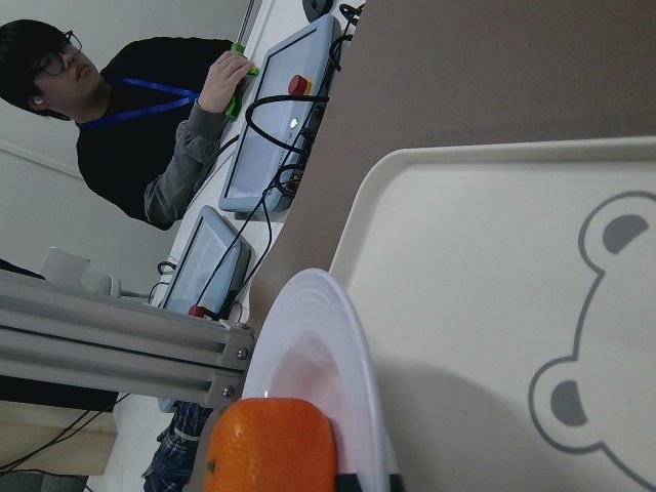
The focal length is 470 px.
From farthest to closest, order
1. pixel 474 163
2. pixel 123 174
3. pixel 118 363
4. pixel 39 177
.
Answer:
1. pixel 39 177
2. pixel 123 174
3. pixel 118 363
4. pixel 474 163

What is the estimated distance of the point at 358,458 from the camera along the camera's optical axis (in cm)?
15.0

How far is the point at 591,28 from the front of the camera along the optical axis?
230 mm

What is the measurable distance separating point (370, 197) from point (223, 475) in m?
0.203

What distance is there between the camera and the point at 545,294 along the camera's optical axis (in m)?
0.205

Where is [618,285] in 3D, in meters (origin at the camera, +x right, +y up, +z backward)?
(0.111, -0.016, -0.182)

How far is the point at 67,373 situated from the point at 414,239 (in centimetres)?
25.1

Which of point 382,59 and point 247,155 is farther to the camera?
point 247,155

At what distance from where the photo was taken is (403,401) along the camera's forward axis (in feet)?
0.818

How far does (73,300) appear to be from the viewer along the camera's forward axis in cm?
32.2

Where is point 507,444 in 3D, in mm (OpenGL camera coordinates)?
(74, -83, -197)

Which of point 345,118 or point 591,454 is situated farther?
point 345,118

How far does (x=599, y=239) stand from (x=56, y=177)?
7.118 feet

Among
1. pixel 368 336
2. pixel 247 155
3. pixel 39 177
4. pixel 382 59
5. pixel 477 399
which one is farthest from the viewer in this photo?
pixel 39 177

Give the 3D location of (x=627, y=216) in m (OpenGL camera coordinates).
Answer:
(0.118, 0.011, -0.187)

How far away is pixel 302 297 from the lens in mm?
237

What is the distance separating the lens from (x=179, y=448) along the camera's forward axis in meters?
0.607

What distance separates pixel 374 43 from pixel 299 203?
0.148 metres

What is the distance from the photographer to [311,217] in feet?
1.278

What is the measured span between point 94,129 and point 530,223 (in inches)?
48.57

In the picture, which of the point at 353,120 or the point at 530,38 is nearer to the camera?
the point at 530,38

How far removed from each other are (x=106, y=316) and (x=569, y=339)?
0.961 feet

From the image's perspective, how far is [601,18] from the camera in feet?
0.748
